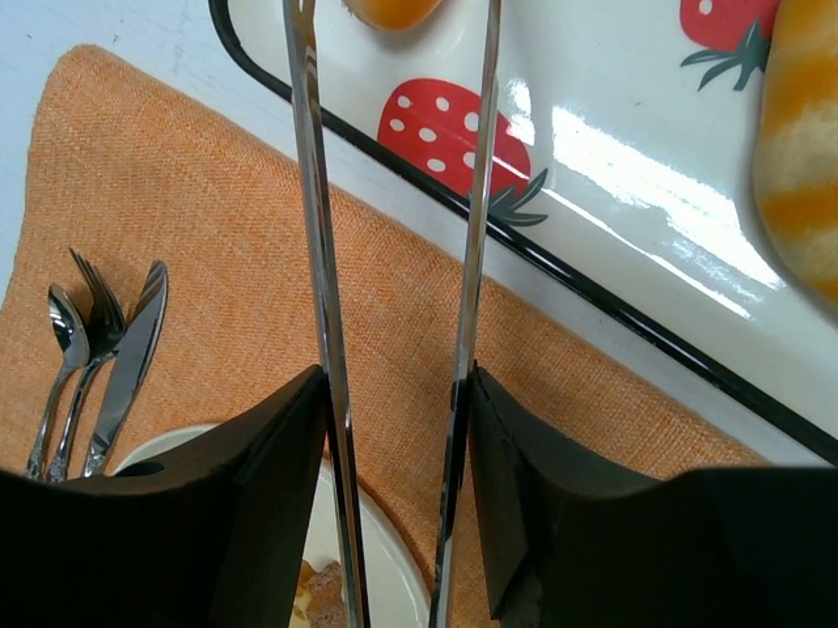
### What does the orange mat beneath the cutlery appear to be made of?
The orange mat appears to be made of woven fabric.

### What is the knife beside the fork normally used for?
Cutting food

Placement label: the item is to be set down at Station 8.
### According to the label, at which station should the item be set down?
The item should be set down at Station 8.

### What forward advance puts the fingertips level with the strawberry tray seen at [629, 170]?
Close to 0.077 m.

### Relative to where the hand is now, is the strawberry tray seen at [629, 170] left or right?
The strawberry tray seen at [629, 170]? right.

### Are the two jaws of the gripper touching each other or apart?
The two jaws of the gripper are apart.

